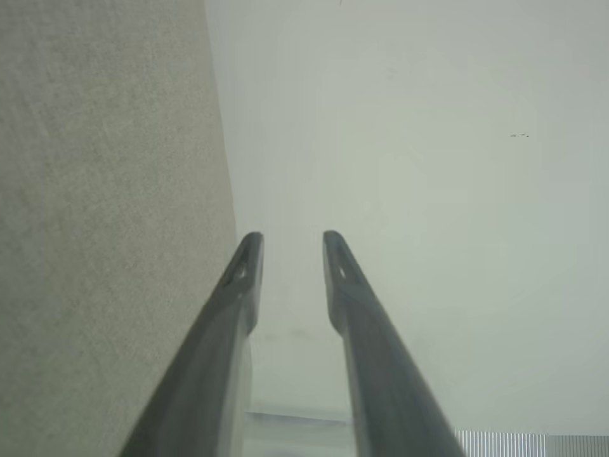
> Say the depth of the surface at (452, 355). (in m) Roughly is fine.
0.92 m
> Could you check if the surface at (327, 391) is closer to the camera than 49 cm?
No
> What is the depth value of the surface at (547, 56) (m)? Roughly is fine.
0.48 m
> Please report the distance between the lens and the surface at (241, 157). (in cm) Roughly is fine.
62 cm
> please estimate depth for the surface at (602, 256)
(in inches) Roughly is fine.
27 in
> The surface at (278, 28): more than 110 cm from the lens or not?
No
